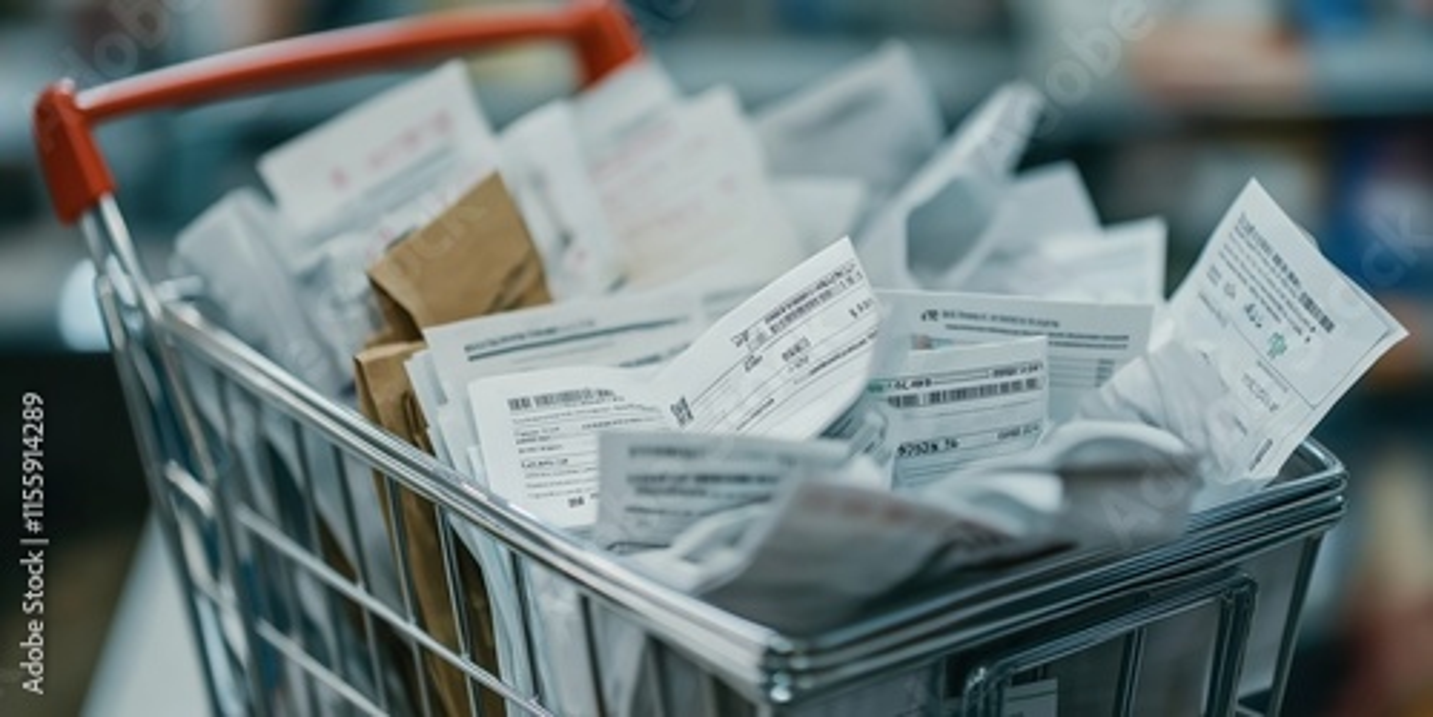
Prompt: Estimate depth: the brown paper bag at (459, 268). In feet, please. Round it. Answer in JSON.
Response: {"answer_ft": 5}

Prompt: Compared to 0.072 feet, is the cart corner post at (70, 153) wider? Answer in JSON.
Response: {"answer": true}

